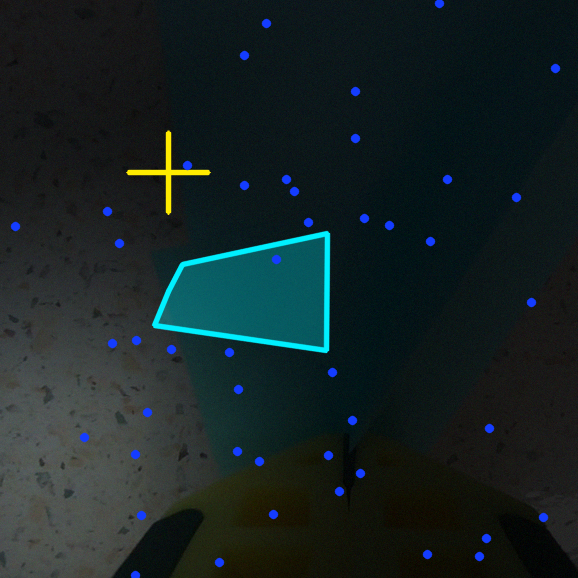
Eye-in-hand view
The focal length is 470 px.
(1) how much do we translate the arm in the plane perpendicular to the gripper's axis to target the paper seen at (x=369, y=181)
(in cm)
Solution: right: 0.3 centimeters / up: 4.8 centimeters
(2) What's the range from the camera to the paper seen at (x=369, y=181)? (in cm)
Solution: ~9.9 centimeters
